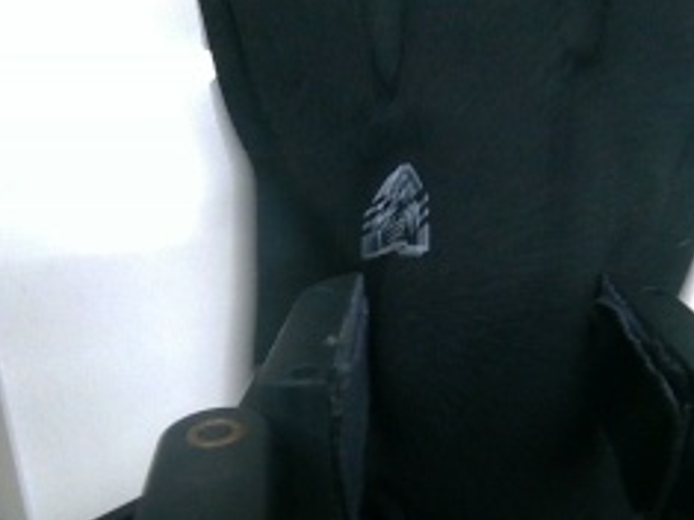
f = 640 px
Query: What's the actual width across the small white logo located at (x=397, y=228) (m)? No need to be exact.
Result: 0.01 metres
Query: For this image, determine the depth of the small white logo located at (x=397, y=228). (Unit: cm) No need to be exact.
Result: 11 centimetres
